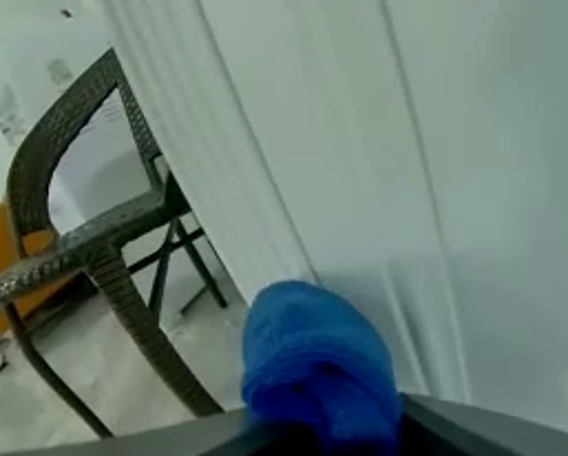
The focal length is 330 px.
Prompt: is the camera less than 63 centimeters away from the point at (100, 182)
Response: no

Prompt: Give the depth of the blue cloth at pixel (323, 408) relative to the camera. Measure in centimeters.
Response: approx. 8.0 centimeters

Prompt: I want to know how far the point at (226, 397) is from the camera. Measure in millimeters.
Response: approx. 617 millimeters

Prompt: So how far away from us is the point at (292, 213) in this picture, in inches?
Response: approx. 4.7 inches

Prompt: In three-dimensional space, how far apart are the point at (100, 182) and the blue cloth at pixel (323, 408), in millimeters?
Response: approx. 899 millimeters

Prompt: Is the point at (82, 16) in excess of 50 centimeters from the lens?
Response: yes

